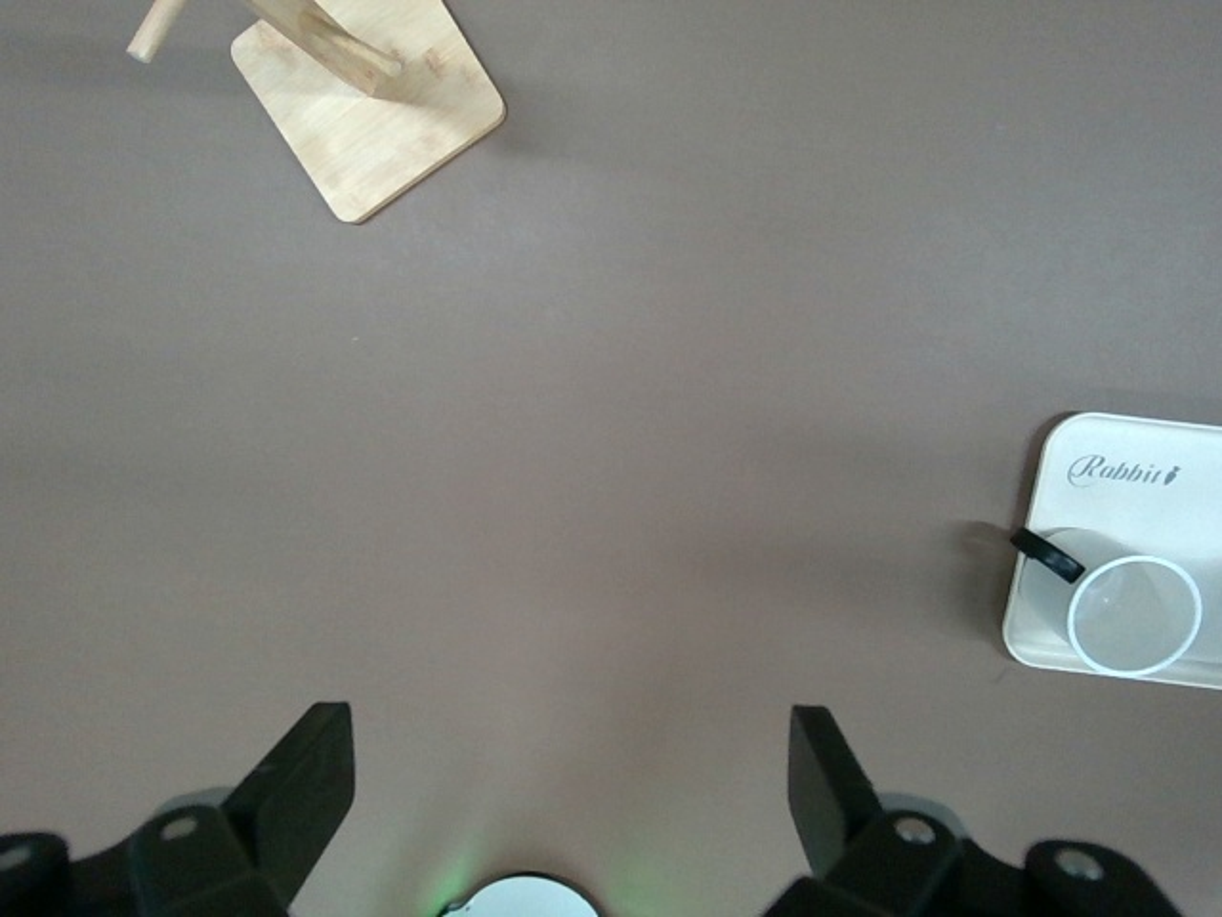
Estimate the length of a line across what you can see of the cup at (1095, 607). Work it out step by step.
Real size ≈ 8.7 cm
Opposite edges: (1077, 653), (1120, 545)
Size in pixels = √((1120 - 1077)² + (653 - 545)²) = 116 px
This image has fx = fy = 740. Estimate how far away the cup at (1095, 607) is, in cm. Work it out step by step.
Distance from the camera = focal length · real size / size in pixels = 740 · 8.7 / 116 = 55.5 cm
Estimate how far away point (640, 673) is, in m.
0.658
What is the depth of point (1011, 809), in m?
0.665
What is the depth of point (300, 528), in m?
0.648
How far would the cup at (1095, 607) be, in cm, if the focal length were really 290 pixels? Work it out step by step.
Distance from the camera = focal length · real size / size in pixels = 290 · 8.7 / 116 = 21.8 cm
